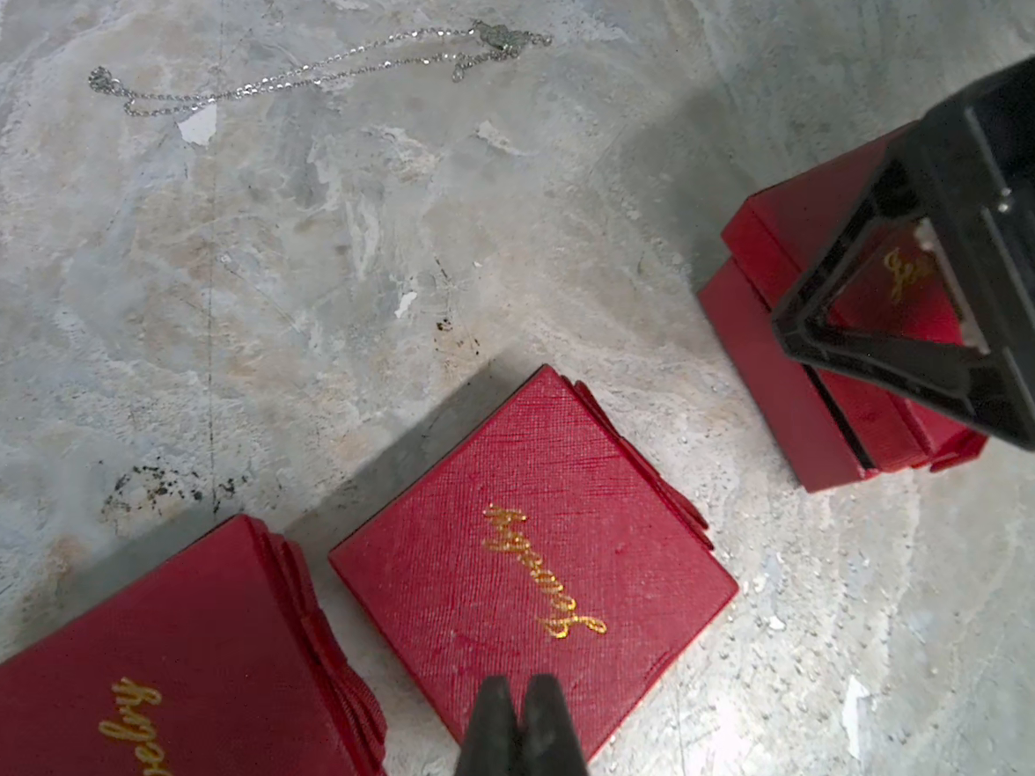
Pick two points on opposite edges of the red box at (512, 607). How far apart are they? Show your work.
Real span ≈ 8.7 cm
Edge pixels: (421, 688), (661, 478)
Apparent span = √((661 − 421)² + (688 − 478)²) = 319 px
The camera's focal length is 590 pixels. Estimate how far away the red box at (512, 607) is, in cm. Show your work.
Depth = focal length × real span / apparent span = 590 × 8.7 / 319 = 16.1 cm
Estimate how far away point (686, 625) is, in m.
0.167
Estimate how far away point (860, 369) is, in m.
0.162
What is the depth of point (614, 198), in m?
0.249
